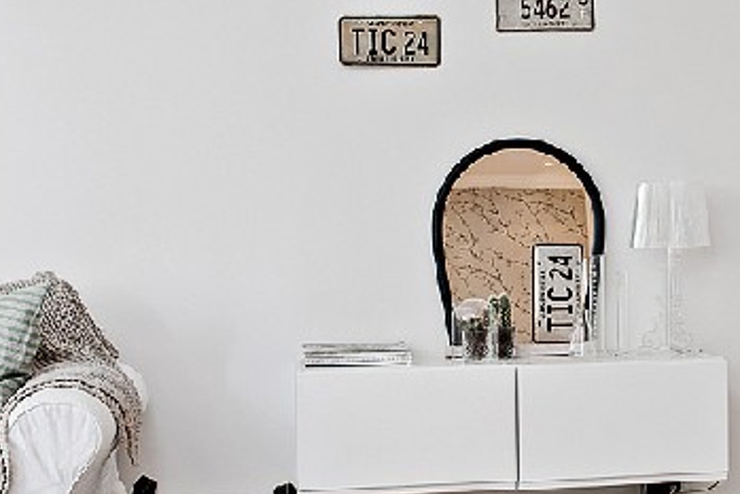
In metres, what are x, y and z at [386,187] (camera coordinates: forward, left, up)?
(4.84, -0.06, 0.19)

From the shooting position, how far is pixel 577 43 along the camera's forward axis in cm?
486

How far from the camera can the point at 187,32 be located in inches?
190

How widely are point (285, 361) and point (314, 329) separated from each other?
0.44 ft

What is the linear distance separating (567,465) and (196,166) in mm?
1465

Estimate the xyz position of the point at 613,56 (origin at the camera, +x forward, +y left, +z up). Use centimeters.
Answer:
(486, -78, 61)

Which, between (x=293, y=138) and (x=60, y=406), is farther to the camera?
(x=293, y=138)

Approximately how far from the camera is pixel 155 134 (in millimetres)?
4815

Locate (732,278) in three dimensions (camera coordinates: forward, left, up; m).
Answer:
(4.88, -1.17, -0.10)

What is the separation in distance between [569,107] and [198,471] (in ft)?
5.35

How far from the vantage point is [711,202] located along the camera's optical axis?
488 cm

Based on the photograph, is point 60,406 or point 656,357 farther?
point 656,357

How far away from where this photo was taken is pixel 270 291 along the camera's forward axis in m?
4.83

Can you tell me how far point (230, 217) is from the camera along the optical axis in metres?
4.83

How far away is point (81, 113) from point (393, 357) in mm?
1221

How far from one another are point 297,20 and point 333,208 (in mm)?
598

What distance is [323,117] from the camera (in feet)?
15.9

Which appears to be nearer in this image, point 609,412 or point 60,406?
point 60,406

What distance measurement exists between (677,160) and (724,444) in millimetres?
939

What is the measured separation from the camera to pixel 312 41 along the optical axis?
483cm

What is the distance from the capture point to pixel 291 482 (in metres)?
4.82
